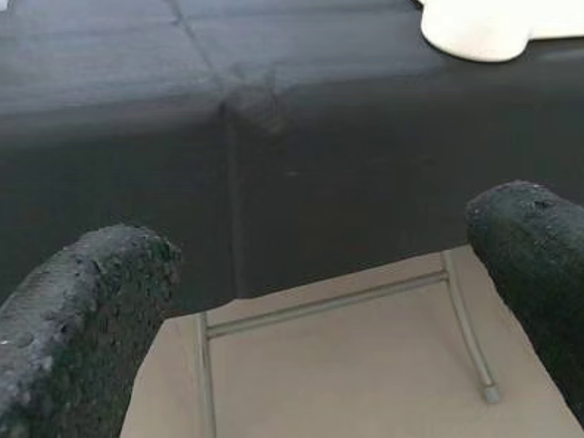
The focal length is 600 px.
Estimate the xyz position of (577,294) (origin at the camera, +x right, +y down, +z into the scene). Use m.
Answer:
(0.035, 0.009, 0.074)

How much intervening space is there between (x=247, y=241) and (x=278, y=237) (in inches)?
0.59

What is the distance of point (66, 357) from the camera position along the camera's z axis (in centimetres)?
6.5

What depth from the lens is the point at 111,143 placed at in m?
0.23

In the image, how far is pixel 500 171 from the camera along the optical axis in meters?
0.30

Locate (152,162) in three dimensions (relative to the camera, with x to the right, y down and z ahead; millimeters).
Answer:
(-57, -23, 244)

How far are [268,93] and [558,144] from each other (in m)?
0.15

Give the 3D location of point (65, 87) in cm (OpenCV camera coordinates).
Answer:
(-9.3, -5.4, 24.4)

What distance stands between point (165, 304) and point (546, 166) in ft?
0.86

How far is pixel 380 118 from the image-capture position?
265 millimetres

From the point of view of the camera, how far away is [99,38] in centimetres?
27.9

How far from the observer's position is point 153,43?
28.0 cm

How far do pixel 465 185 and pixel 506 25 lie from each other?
82 millimetres

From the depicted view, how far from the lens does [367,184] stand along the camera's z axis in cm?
28.1

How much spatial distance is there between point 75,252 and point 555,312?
0.07m

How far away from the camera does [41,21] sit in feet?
0.94

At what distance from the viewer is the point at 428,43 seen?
11.69 inches

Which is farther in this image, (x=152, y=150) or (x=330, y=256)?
(x=330, y=256)

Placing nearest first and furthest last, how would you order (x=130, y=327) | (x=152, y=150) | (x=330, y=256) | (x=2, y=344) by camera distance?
1. (x=2, y=344)
2. (x=130, y=327)
3. (x=152, y=150)
4. (x=330, y=256)

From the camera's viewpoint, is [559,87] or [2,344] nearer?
[2,344]

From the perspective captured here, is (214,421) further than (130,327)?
Yes

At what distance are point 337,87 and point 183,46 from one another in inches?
3.04

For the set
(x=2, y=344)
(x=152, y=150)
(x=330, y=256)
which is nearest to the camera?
(x=2, y=344)
